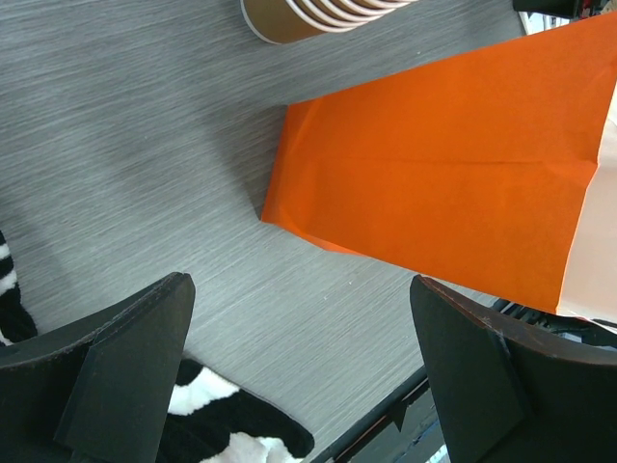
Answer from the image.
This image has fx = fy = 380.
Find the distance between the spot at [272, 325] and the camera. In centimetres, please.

approximately 38.1cm

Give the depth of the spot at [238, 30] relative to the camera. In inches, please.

approximately 12.6in

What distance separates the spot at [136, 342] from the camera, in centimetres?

approximately 9.8cm

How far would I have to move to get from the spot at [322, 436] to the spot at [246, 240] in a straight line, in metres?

approximately 0.256m

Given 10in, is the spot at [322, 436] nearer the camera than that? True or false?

false

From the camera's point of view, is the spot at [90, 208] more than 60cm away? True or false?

false

